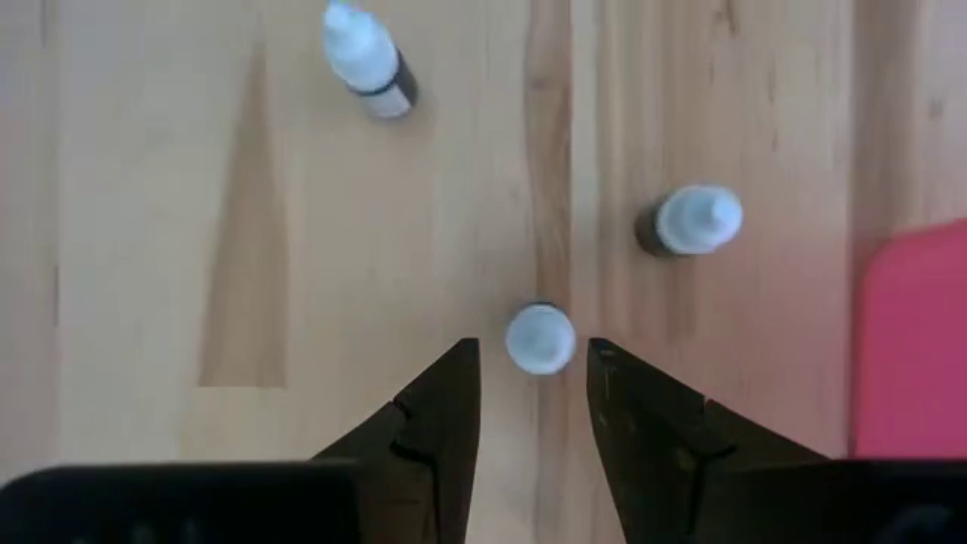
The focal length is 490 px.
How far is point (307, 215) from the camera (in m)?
0.165
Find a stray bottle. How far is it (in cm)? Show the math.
Position in the image: (692, 221)
Edge pixels: (686, 188), (691, 254)
Span in the image = √((691 - 686)² + (254 - 188)²) = 66 px
True span ≈ 1.7 cm
Depth = focal length · true span / span in the image = 490 · 1.7 / 66 = 12.6 cm
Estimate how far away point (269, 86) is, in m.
0.165
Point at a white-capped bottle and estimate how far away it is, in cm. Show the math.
Position in the image: (367, 62)
Edge pixels: (343, 80), (391, 37)
Span in the image = √((391 - 343)² + (80 - 37)²) = 64 px
True span ≈ 1.7 cm
Depth = focal length · true span / span in the image = 490 · 1.7 / 64 = 13.0 cm
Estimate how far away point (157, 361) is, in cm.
17.2
